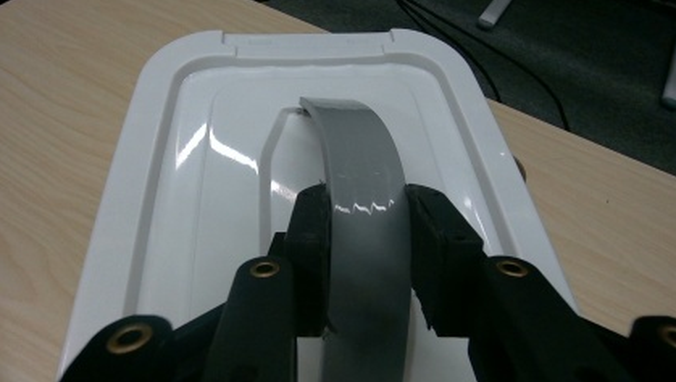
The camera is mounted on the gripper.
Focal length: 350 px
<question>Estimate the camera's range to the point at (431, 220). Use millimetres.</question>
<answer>86</answer>
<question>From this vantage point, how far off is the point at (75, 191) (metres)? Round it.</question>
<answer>0.28</answer>
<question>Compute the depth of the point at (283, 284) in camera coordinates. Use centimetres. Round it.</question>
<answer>7</answer>
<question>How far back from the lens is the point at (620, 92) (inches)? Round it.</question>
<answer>52</answer>
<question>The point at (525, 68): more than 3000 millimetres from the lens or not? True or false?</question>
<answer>false</answer>
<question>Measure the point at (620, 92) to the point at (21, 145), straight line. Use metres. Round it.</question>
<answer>1.71</answer>
